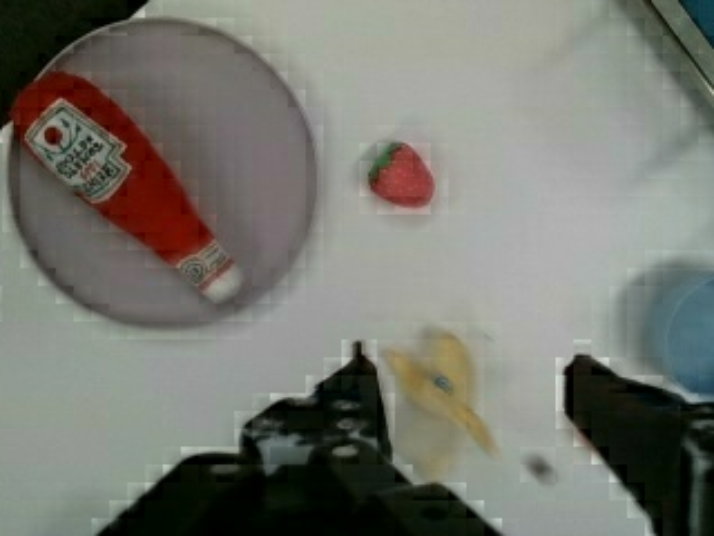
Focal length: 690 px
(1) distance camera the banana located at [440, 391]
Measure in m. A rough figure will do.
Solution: approximately 0.59 m
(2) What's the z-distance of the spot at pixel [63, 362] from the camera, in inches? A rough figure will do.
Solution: approximately 23 in
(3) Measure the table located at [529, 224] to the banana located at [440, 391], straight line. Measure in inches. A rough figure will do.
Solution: approximately 6 in
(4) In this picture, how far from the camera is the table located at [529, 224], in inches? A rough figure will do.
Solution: approximately 24 in
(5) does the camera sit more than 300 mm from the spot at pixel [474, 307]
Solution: yes
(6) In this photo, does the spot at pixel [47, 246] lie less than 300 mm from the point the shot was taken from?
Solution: no
